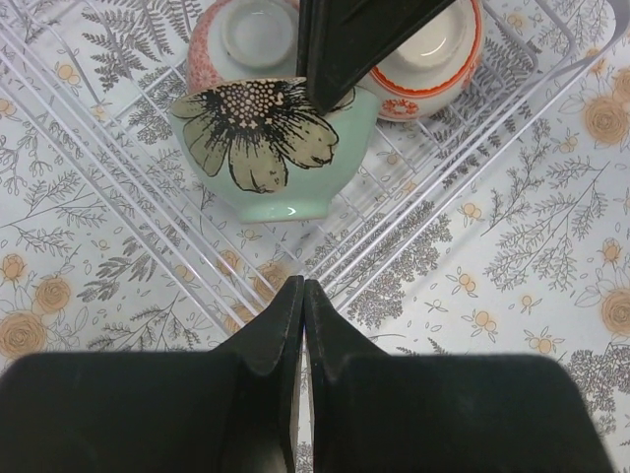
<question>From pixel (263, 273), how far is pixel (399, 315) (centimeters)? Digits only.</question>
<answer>12.0</answer>
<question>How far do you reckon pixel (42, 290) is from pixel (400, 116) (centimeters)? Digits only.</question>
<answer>31.7</answer>
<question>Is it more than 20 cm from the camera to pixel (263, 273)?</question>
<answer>Yes.</answer>
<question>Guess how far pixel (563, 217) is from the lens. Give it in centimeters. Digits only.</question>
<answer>33.8</answer>
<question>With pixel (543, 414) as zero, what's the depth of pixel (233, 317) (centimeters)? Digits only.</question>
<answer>28.2</answer>
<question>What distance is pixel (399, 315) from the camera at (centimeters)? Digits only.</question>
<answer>32.5</answer>
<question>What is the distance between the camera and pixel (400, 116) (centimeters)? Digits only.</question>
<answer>29.7</answer>
